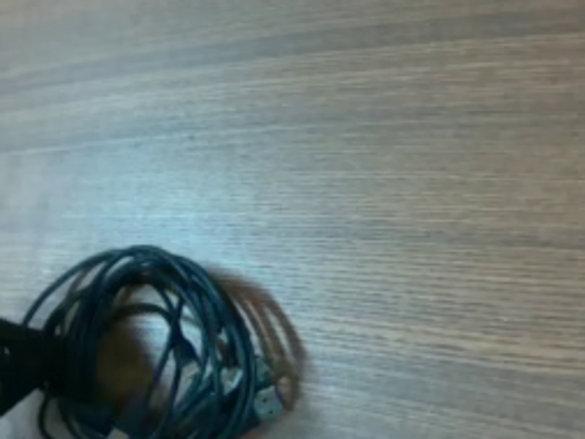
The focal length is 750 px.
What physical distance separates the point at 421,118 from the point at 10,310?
26.3cm

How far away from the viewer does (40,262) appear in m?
0.44

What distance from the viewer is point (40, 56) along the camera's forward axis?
19.54 inches

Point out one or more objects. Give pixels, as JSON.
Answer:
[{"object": "cables", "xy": [156, 361]}]

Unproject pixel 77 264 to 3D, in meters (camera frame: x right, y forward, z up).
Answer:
(-0.121, 0.420, -0.025)

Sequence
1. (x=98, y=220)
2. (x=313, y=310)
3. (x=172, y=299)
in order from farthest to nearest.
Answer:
(x=98, y=220) > (x=172, y=299) > (x=313, y=310)

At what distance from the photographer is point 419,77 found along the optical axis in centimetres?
36.2

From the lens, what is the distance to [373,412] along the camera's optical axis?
32.6 cm

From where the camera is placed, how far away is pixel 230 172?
0.40 m

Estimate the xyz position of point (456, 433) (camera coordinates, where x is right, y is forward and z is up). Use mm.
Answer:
(66, 308, -87)

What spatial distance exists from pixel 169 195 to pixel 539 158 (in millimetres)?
194

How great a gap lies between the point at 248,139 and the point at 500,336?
0.17 m

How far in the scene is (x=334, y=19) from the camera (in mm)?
395

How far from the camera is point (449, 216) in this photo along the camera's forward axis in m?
0.34

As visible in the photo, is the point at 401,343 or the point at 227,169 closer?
the point at 401,343

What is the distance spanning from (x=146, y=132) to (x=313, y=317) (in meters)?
0.16

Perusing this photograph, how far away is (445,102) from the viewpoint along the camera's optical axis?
1.156ft
